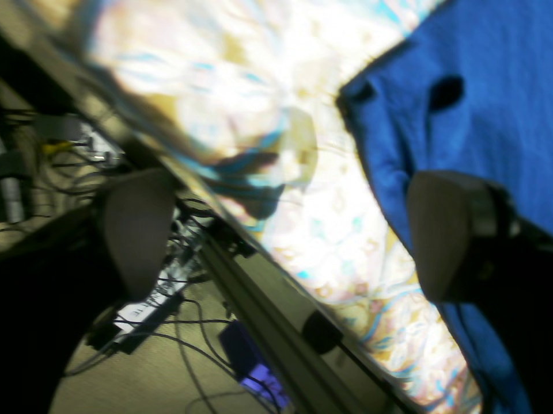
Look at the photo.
How much distance separates the camera from the spot at column 269, row 35?

It's roughly 152 mm from the lens.

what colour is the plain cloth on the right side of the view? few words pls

solid blue

So how far away from us is the spot @ column 503, row 85 in this picture?

Roughly 241 mm.

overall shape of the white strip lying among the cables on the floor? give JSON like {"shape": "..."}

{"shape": "long and narrow, roughly rectangular"}

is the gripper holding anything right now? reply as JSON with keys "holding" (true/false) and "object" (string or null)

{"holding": false, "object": null}

